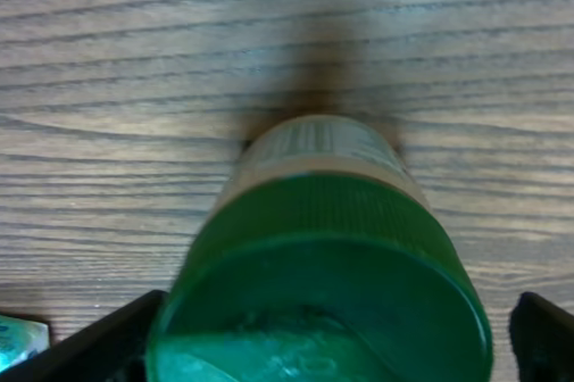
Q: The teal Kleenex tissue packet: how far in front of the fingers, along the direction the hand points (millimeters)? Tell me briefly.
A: Around 39 millimetres to go.
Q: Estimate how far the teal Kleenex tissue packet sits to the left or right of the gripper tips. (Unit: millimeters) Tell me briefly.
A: About 137 millimetres to the left, I think.
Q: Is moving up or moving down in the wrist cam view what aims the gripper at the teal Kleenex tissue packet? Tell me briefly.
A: Direction: down.
